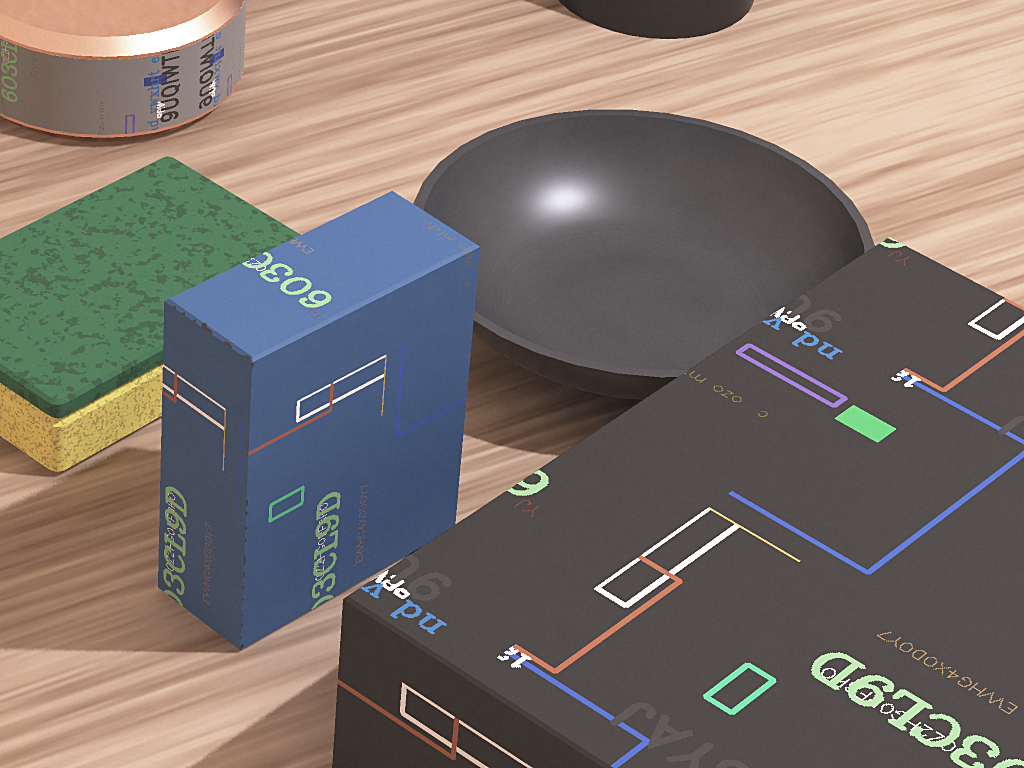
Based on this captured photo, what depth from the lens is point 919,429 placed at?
2.692 feet

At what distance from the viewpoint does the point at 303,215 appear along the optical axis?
38.14 inches

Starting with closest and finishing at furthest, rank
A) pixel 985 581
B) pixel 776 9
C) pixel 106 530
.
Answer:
pixel 985 581 → pixel 106 530 → pixel 776 9

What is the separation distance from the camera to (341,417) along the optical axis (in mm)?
805

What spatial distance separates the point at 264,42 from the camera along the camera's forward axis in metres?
1.04

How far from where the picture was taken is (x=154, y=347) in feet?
2.87

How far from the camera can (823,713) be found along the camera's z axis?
0.74 metres

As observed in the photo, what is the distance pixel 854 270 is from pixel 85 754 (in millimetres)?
230

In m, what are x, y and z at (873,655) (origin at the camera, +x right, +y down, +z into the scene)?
(0.079, 0.059, 0.754)

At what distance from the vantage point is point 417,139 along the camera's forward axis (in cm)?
100.4

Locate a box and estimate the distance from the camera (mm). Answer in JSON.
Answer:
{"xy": [313, 415], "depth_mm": 796}

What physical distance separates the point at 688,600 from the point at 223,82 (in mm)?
298

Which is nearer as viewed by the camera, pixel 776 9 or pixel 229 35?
pixel 229 35

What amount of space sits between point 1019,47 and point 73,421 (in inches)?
14.10

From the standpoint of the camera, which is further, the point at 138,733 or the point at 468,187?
the point at 468,187

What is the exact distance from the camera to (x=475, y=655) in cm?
74.4

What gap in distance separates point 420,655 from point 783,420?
12.2 centimetres

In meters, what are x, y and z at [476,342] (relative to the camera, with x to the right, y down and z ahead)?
(-0.009, -0.011, 0.928)
